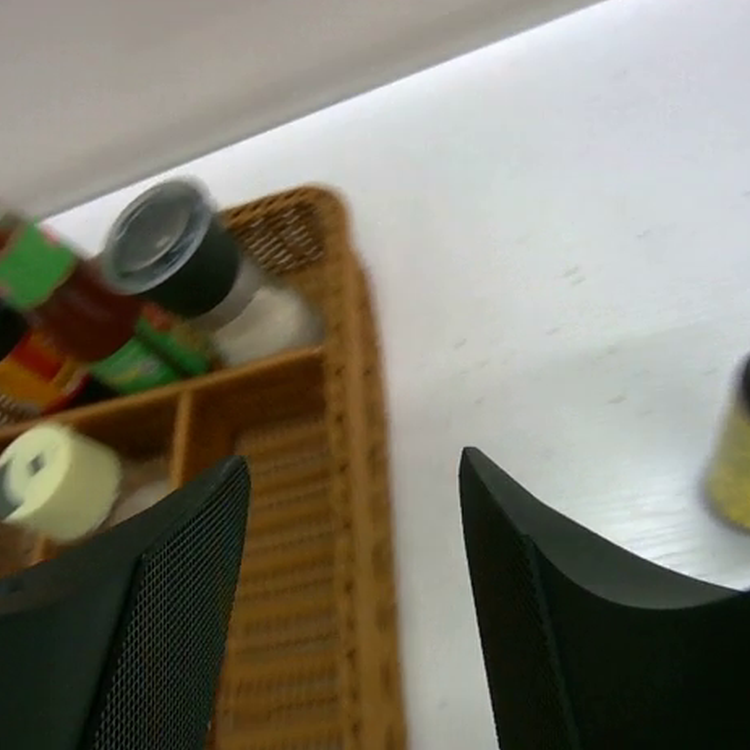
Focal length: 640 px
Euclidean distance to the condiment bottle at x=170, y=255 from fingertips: 18 centimetres
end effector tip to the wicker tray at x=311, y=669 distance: 20 centimetres
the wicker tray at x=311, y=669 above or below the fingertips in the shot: below
